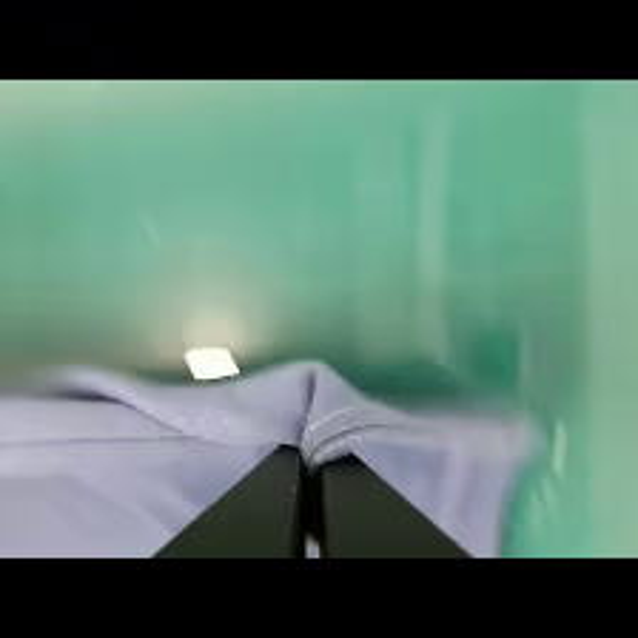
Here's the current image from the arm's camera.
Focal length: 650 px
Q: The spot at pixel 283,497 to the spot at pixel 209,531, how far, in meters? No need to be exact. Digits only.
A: 0.02
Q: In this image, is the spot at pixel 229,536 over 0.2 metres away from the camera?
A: no
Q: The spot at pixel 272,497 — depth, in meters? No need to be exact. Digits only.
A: 0.13
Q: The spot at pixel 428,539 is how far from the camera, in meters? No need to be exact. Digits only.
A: 0.11
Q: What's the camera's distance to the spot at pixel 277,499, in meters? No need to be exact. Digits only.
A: 0.13
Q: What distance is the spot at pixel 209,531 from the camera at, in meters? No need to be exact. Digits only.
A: 0.11
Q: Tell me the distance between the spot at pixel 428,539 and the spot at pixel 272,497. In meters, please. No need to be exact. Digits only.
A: 0.03
